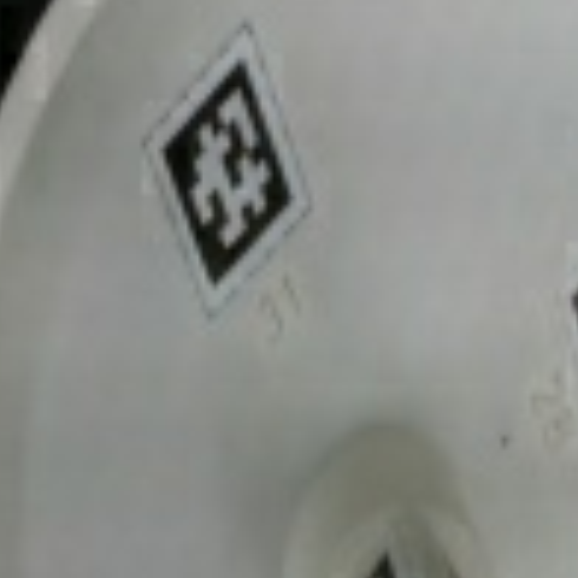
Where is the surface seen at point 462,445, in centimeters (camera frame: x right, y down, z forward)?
(3.8, 2.0, 21.1)

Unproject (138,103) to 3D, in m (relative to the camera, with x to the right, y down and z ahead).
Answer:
(-0.031, -0.022, 0.193)

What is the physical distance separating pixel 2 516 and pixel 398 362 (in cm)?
9.0

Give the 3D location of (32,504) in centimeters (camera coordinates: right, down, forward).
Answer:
(-5.7, 2.7, 20.2)

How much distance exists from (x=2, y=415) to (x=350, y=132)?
0.083m

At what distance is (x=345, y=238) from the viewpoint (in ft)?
0.662

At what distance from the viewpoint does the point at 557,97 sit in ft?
0.664

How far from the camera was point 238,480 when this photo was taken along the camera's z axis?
207mm

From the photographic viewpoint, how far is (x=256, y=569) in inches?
8.27

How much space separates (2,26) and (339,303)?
3.09 inches

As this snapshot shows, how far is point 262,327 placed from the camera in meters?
0.203

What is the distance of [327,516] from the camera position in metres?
0.198

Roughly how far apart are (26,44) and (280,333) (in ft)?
0.210

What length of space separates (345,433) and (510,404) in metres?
0.036

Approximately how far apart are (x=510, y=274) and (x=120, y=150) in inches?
3.34

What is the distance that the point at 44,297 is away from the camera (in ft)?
0.644

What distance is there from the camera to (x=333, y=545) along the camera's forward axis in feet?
0.625

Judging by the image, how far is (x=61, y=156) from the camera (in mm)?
192
